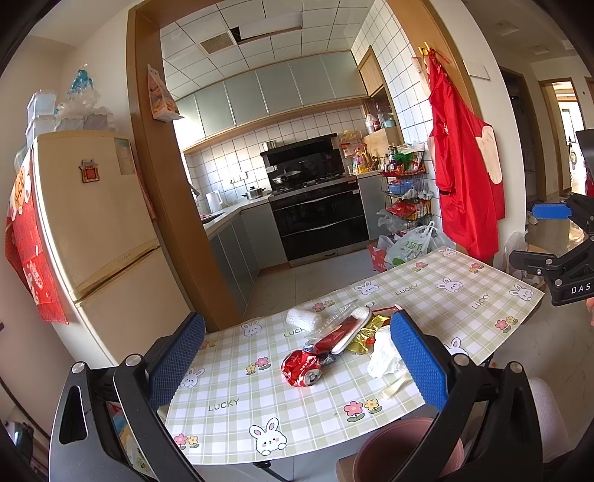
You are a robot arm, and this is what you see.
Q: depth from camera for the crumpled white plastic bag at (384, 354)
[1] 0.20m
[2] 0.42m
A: 2
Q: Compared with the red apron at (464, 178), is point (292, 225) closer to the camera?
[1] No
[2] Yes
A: 1
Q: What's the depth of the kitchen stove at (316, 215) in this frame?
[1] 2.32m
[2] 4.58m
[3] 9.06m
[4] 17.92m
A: 1
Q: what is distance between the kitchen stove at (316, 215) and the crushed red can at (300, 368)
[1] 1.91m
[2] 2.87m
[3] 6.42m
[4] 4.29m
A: 1
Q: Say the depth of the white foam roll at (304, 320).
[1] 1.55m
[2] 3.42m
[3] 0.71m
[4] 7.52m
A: 3
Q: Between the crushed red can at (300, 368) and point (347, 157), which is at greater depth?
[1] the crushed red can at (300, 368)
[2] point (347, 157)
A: 2
